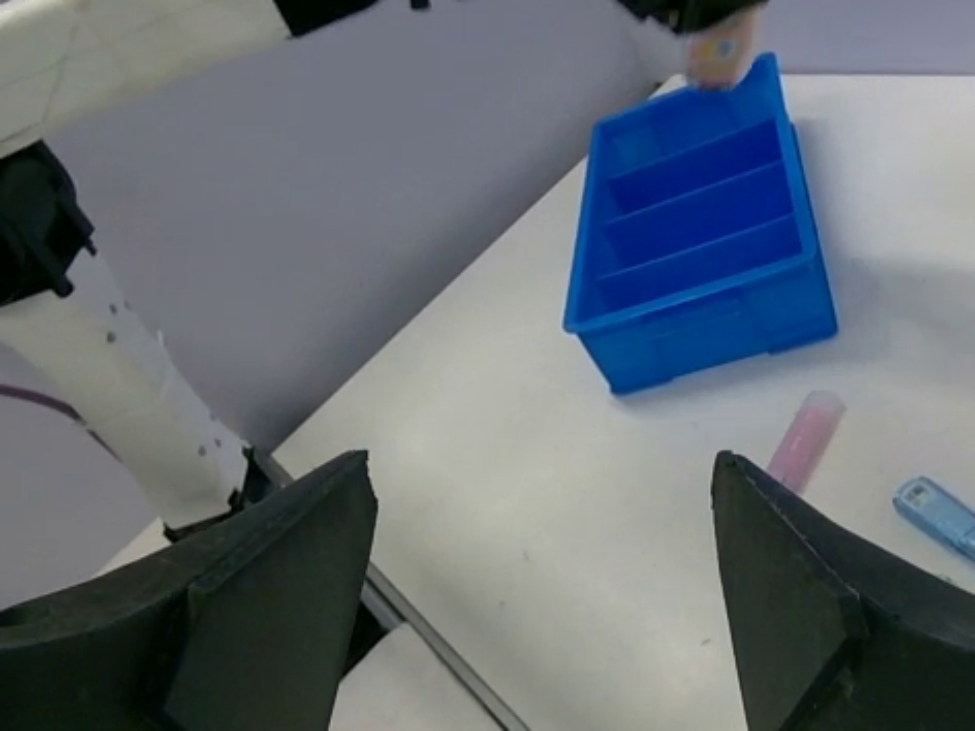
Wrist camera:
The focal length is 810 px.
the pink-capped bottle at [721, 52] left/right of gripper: right
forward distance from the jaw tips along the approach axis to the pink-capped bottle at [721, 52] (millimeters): 380
